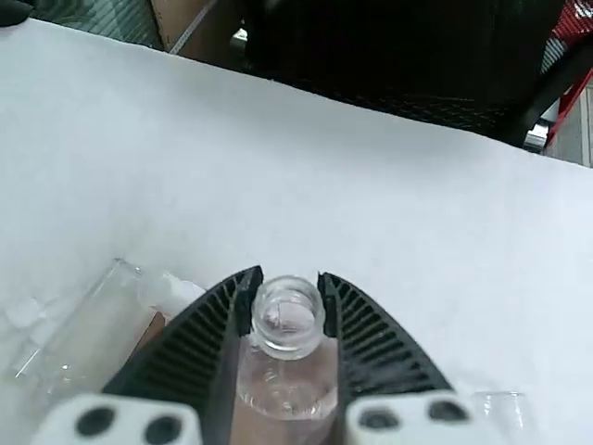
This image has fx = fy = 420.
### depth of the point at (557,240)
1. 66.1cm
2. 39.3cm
2.

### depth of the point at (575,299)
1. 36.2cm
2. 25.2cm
1.

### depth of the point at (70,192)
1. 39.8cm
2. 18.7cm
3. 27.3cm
1.

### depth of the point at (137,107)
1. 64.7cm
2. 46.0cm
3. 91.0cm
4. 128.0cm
2.

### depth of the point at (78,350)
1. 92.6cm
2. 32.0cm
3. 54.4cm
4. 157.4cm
2.

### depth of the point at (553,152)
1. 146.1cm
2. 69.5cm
1.

